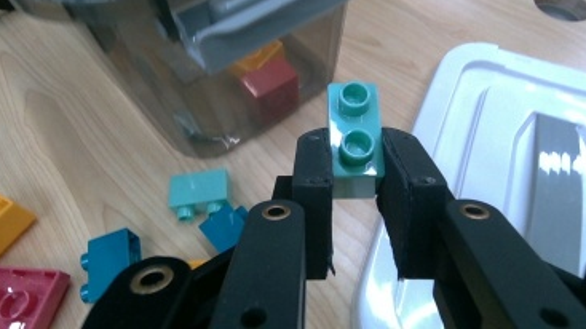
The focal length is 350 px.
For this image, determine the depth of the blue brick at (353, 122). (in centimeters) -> About 10.6 centimeters
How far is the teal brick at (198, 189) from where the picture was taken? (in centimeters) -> About 19.2 centimeters
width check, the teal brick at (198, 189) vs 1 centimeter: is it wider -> Yes
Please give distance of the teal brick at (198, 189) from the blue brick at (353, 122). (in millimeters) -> About 121 millimeters
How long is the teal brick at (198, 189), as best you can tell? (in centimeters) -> About 3.2 centimeters
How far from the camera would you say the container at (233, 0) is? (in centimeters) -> About 12.7 centimeters
